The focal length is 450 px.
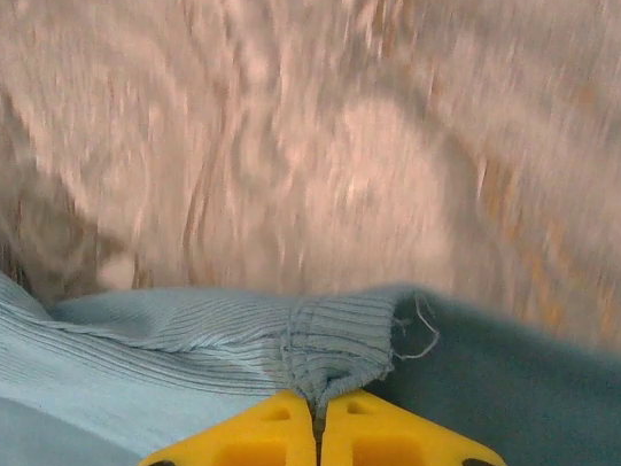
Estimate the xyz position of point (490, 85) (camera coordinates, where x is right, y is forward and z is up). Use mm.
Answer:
(65, 162, 53)

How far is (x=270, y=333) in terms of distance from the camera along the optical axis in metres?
0.112

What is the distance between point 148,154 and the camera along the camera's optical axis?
0.657ft

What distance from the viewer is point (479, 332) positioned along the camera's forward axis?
140 mm

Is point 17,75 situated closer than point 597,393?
No

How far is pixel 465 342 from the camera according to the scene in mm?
138

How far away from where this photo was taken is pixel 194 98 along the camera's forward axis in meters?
0.200

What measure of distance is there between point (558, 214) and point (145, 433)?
0.156m

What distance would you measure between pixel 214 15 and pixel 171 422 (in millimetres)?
175

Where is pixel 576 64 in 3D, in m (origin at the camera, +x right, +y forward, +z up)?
(0.092, 0.154, 0.058)

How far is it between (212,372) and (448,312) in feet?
0.250

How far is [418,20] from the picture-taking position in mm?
177

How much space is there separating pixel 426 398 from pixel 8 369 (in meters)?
0.152

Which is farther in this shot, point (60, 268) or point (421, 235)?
point (60, 268)

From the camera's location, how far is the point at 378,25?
0.596 ft

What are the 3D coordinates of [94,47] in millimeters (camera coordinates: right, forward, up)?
(-109, 228, 94)

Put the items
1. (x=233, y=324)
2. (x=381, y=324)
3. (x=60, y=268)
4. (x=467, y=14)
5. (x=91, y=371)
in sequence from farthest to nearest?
1. (x=60, y=268)
2. (x=467, y=14)
3. (x=91, y=371)
4. (x=233, y=324)
5. (x=381, y=324)

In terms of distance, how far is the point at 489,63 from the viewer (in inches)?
6.44

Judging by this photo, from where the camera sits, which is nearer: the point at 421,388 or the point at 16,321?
the point at 421,388

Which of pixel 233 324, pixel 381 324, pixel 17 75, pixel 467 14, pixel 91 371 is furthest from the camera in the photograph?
pixel 17 75

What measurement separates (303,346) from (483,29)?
13.9cm

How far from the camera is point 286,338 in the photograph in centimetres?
10.6

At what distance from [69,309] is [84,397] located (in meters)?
0.037
